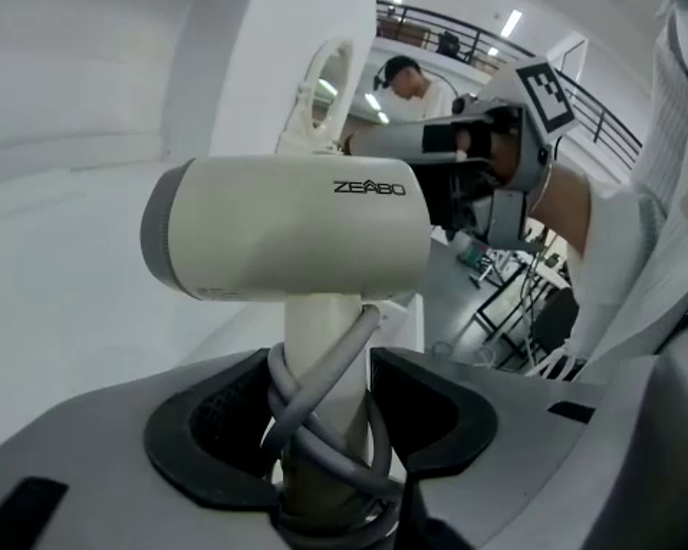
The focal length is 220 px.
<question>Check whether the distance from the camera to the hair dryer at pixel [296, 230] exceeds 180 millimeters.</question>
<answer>Nope.</answer>
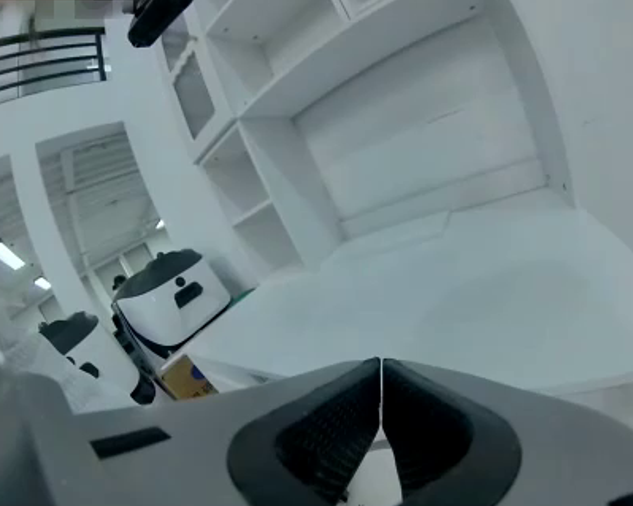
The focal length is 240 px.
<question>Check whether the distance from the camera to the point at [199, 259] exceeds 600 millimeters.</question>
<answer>Yep.</answer>
